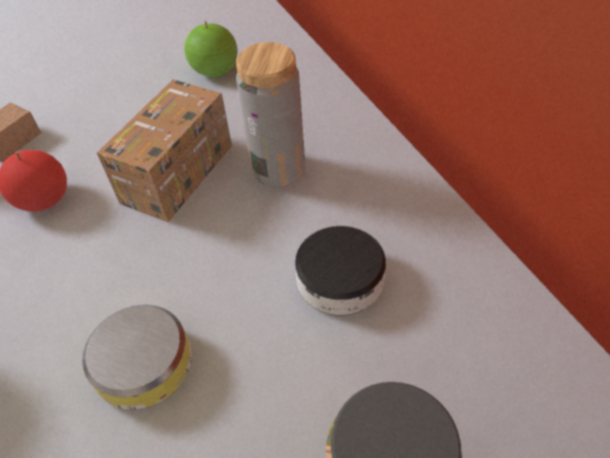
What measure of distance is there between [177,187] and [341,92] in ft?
0.864

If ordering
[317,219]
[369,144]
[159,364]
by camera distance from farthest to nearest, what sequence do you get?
[369,144] → [317,219] → [159,364]

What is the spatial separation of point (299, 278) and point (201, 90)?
0.249m

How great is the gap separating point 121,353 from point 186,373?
0.184 feet

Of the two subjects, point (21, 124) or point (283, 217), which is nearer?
point (283, 217)

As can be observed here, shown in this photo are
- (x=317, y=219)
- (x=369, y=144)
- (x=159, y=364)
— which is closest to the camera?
(x=159, y=364)

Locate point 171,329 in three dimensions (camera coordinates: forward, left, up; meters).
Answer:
(0.484, 0.113, -0.085)

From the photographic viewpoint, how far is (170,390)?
1.556 feet

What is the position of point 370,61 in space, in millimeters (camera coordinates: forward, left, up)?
(991, -115, 294)

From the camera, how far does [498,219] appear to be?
0.815 m

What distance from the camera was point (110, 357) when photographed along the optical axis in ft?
1.545

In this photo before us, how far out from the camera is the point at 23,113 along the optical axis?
26.86 inches

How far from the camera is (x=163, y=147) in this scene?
568 mm

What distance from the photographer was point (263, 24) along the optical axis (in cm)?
84.7

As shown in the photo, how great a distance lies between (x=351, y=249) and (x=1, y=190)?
1.194ft

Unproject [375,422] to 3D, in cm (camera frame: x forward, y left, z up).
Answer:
(35.7, -4.4, -12.2)

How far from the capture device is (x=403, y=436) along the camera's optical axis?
35.0 centimetres

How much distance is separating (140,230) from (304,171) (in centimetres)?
18.8

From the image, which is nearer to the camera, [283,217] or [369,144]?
[283,217]

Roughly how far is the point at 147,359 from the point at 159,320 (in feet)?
0.120

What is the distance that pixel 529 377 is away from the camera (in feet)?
1.564

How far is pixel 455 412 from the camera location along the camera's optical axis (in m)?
0.461

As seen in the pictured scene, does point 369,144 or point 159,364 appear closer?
point 159,364
